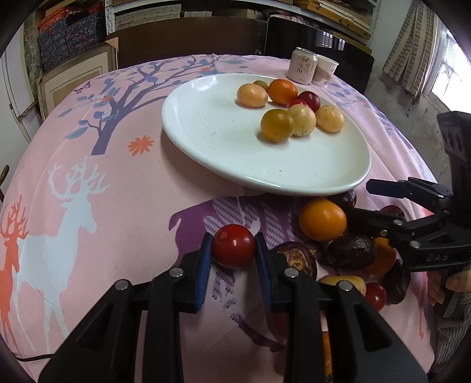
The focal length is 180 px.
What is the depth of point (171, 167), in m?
0.170
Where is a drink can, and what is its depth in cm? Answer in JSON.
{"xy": [302, 66], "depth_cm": 32.6}
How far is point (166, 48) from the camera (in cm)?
72.2
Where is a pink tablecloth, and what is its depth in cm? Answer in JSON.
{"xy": [88, 176], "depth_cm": 15.3}
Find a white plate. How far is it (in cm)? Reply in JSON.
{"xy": [223, 147], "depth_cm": 17.9}
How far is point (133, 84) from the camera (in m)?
0.282
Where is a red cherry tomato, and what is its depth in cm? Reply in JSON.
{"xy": [233, 246], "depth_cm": 10.7}
